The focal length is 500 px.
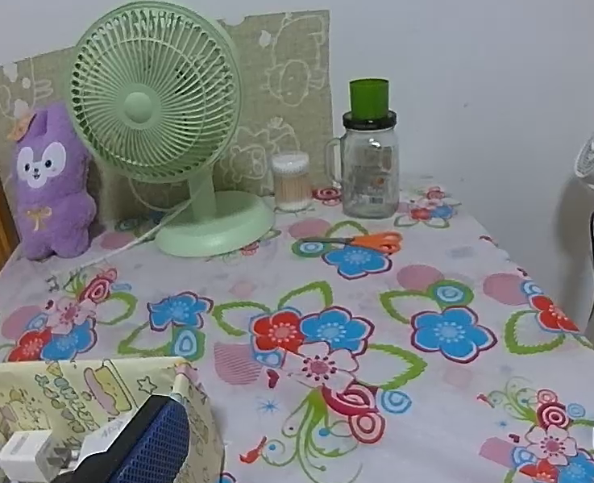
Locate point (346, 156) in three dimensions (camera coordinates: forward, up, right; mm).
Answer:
(664, 114, 65)

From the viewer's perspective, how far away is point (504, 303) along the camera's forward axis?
48.0cm

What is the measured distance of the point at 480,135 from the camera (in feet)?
2.612

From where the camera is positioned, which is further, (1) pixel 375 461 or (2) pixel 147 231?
(2) pixel 147 231

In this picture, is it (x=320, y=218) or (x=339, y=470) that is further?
(x=320, y=218)

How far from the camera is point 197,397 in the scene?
314 mm

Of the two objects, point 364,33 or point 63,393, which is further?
point 364,33

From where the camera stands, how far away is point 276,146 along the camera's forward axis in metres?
0.771

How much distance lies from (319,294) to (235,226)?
183 mm

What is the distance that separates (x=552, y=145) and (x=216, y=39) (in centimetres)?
64.4

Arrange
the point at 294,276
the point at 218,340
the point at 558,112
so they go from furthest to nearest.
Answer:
1. the point at 558,112
2. the point at 294,276
3. the point at 218,340

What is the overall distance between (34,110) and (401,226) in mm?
587

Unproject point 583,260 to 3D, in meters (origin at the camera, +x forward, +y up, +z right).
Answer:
(0.946, -0.039, 0.616)

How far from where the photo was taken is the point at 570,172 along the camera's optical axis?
84.5cm

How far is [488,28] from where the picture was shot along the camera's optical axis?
0.710 meters

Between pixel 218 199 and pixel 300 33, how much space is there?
10.79 inches

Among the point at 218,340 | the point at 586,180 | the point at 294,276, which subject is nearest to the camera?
the point at 218,340

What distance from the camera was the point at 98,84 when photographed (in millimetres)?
511

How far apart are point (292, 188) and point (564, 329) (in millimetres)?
430

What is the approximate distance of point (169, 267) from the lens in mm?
623

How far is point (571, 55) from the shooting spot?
737mm

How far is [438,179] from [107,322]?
57.8 cm

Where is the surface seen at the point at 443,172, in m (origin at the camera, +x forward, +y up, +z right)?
(0.821, 0.119, 0.249)
